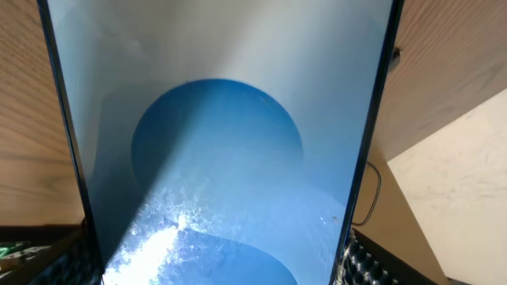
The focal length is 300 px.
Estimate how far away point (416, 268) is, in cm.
83.2
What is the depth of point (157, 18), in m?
0.06
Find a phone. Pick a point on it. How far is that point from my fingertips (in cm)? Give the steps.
Where the fingertips would meet: at (216, 242), depth ≈ 9.5 cm
Phone: at (220, 70), depth ≈ 6.5 cm
Ahead = object depth - fingertip depth = 6.5 - 9.5 = -3.0 cm
Right of the fingertips ≈ 0.1 cm
Down from the fingertips ≈ -4.9 cm
Straight-line distance = √(ahead² + right² + down²) = √((-3.0)² + 0.1² + (-4.9)²) = 5.7 cm
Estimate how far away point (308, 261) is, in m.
0.09
